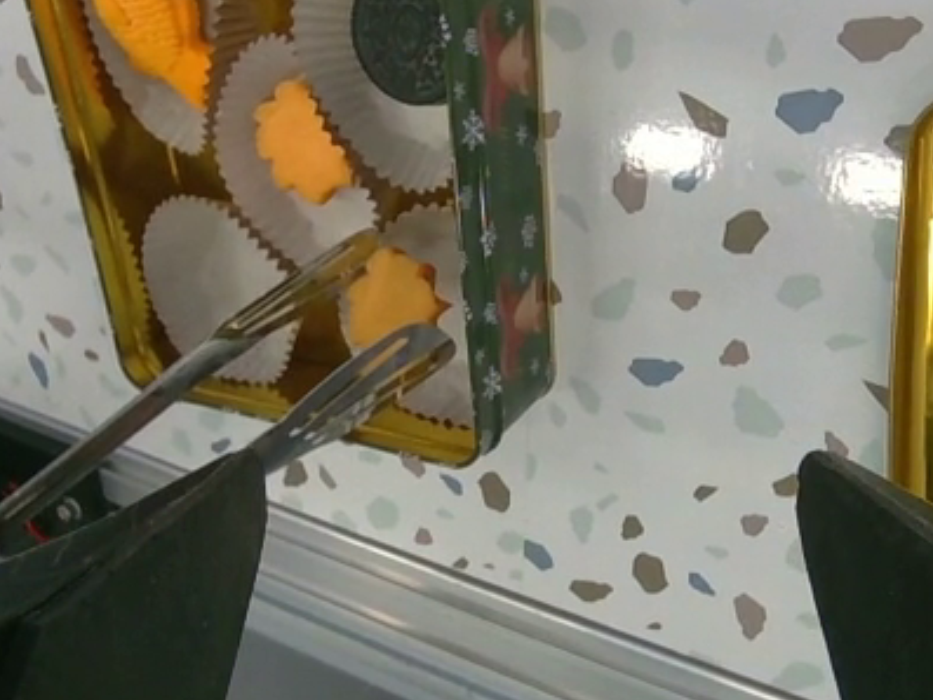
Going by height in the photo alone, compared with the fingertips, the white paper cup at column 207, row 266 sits higher.
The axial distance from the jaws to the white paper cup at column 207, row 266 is 0.179 metres.
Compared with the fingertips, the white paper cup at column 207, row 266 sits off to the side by 0.129 metres to the left.
